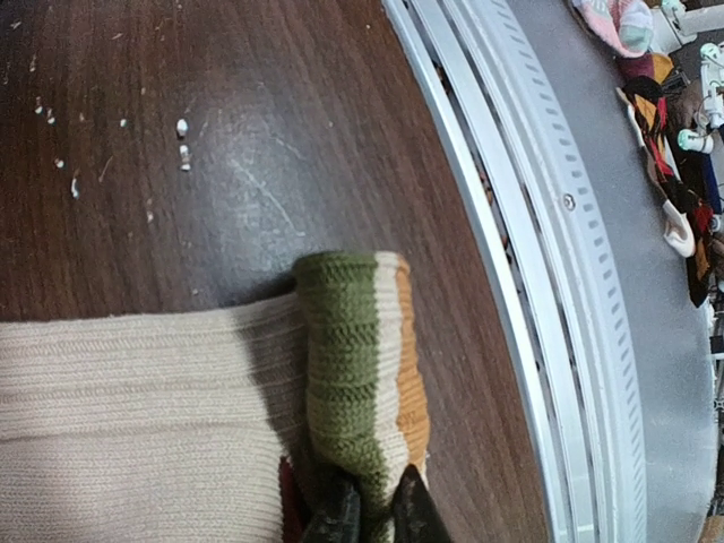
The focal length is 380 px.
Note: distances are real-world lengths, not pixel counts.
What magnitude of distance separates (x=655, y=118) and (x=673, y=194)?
0.094m

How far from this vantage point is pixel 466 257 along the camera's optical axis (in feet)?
0.484

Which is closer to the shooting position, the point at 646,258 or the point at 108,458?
the point at 108,458

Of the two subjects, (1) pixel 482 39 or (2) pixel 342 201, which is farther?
(1) pixel 482 39

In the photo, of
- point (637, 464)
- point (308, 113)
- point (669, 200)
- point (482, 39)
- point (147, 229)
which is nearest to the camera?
point (147, 229)

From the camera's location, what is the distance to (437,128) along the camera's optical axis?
15.2 cm

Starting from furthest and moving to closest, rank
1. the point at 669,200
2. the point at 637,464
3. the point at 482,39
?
the point at 669,200
the point at 637,464
the point at 482,39

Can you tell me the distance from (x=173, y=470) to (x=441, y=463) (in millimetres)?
91

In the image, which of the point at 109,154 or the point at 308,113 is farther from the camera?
the point at 308,113

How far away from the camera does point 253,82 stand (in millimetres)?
110

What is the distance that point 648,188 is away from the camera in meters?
0.314

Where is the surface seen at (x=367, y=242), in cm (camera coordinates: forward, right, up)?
(12.3, -0.2, 1.3)

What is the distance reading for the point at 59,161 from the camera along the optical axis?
7.5 centimetres

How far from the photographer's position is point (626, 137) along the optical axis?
0.303 m

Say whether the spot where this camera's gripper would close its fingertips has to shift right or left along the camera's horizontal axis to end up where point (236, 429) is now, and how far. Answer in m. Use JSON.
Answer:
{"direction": "left", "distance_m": 0.033}

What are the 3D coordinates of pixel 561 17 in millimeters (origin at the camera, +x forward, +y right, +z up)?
(288, 191, 267)

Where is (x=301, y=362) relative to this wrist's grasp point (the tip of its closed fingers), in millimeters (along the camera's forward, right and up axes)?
(4, -19, 32)

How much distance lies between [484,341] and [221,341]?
0.101m

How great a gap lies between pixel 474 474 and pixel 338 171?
124 millimetres

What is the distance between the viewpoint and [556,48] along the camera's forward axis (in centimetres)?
24.9

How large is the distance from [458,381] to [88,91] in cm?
15.7

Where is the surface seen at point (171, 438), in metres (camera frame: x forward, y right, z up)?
(0.074, -0.046, -0.036)

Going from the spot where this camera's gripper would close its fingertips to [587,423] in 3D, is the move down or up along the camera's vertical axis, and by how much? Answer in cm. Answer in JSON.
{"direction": "down", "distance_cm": 2.6}

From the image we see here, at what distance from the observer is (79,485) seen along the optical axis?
0.196ft

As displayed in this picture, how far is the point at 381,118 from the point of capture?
0.137 meters

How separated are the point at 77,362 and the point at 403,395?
2.93 inches

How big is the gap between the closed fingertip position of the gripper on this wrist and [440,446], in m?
0.041
